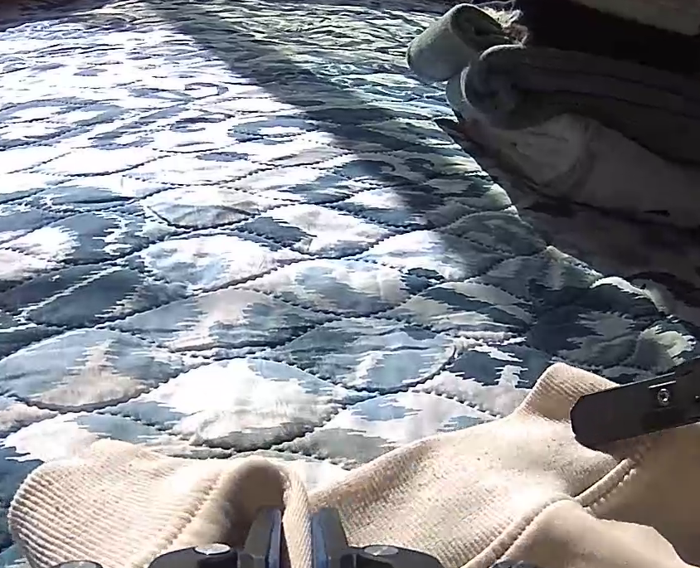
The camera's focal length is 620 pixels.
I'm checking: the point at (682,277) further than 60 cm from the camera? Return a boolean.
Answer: false
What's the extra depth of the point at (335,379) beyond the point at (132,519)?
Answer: The gap is 10.0 cm.
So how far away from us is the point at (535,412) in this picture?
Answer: Depth: 21.9 cm.
